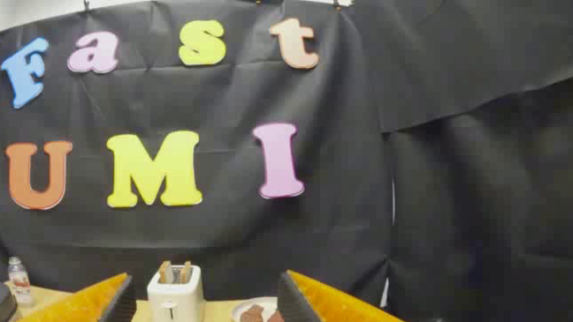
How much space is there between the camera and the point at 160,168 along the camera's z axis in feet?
3.102

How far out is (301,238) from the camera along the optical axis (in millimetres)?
1006

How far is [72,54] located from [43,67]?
0.474 feet

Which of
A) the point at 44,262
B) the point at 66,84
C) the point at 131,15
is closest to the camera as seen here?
the point at 44,262

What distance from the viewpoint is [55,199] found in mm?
754

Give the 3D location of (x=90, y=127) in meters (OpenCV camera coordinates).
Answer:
(-0.722, -0.153, 0.867)

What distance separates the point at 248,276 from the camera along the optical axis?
943mm

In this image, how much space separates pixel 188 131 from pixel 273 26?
69.1cm

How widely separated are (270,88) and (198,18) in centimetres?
51.5

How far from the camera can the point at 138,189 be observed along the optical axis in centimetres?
91.1

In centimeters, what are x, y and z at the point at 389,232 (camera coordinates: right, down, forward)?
(43.5, 31.5, 107.0)

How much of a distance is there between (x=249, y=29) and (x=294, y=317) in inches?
51.22

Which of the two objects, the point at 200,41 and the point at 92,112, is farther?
the point at 200,41

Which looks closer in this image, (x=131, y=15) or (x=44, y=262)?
(x=44, y=262)

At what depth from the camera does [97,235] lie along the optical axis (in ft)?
2.671

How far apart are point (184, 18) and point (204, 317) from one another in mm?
1336

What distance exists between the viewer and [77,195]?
0.802 metres

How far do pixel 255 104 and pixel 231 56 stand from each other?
0.903ft

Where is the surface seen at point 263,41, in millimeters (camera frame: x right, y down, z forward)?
(-69, -602, 1155)

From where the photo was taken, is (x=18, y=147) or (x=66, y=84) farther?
(x=66, y=84)

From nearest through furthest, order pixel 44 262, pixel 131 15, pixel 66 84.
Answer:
1. pixel 44 262
2. pixel 66 84
3. pixel 131 15

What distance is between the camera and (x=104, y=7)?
931mm

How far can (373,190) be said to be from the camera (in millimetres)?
1088
